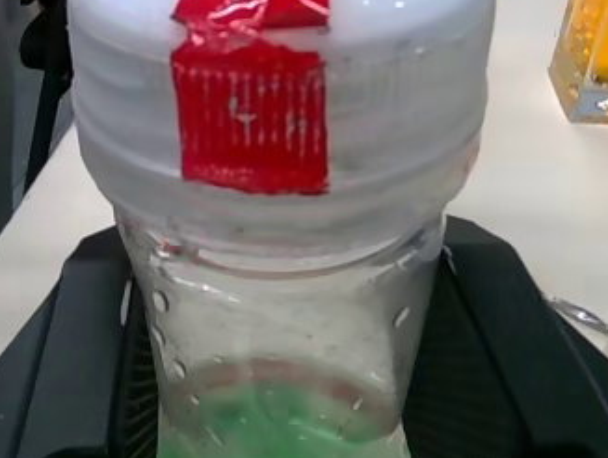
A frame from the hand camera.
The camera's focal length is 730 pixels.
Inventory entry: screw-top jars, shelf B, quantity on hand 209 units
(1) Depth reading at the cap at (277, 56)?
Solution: about 5.5 cm
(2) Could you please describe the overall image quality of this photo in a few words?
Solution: Slightly soft and grainy
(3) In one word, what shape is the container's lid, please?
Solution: Round
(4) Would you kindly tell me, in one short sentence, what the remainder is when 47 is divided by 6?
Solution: The remainder is 5.
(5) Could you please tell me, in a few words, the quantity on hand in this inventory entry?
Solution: 209 units
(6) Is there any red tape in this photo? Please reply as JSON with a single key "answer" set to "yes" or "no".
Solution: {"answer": "yes"}
